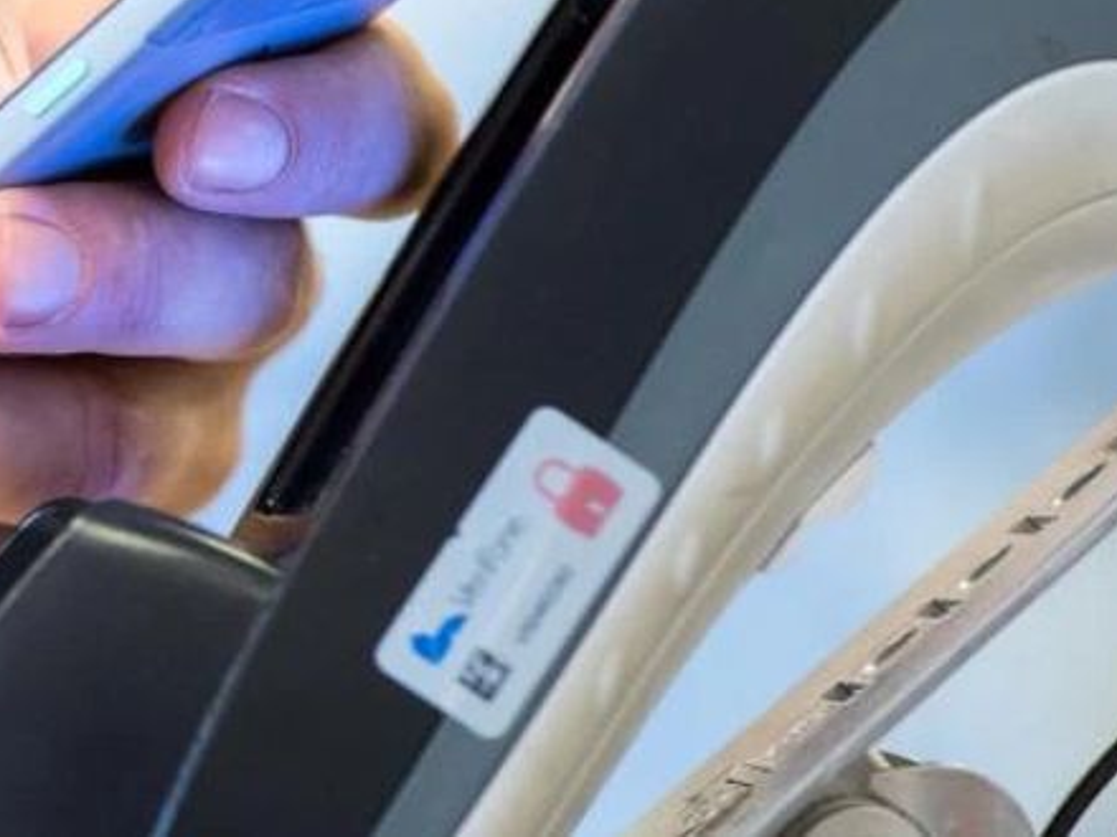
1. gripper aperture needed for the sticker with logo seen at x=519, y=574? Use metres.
0.017 meters
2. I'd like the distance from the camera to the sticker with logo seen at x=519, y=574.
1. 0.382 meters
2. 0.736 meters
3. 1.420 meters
1
